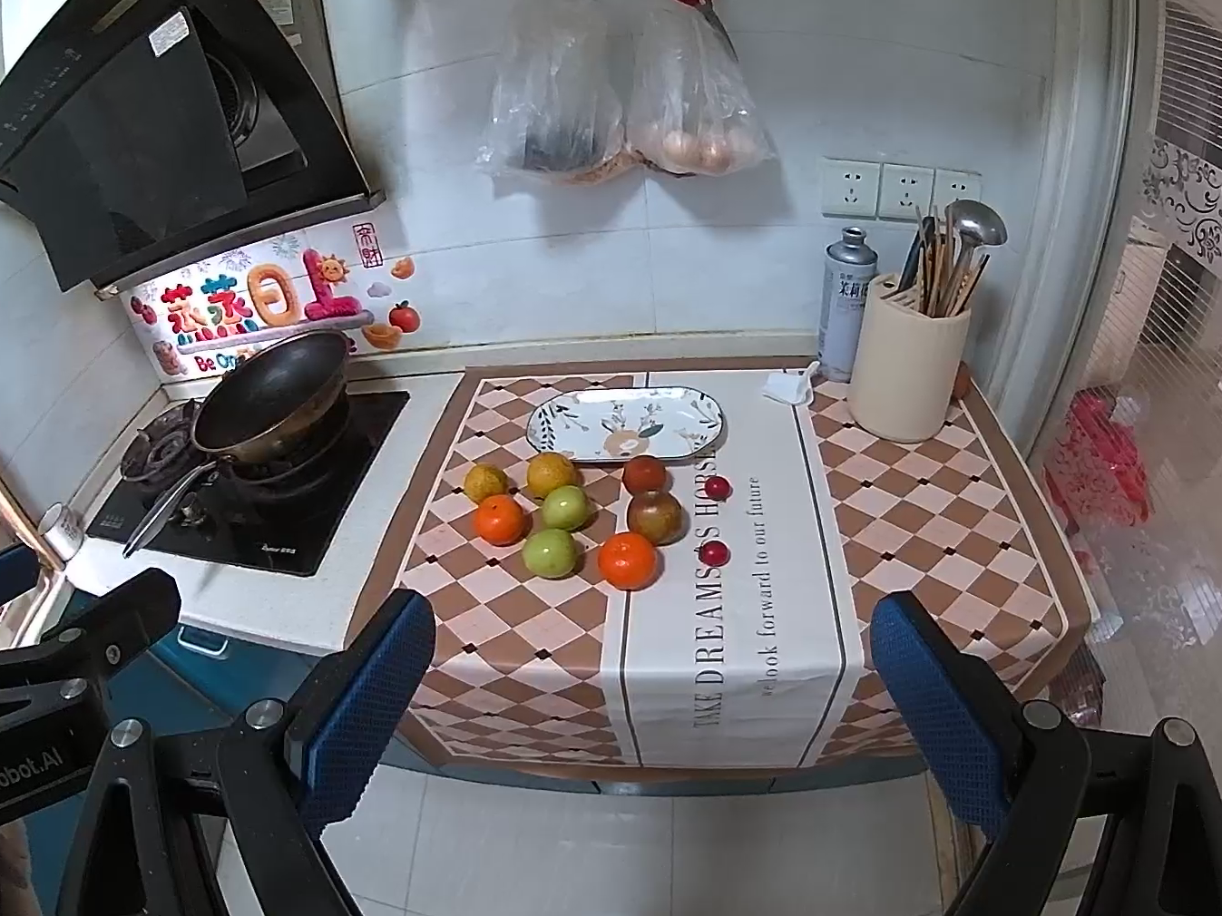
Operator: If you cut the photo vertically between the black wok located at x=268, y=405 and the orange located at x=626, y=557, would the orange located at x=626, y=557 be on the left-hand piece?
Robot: No.
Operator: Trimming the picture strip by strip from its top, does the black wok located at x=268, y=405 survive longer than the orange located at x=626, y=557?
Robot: No.
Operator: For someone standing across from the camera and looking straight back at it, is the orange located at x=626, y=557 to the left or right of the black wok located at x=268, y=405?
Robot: Left.
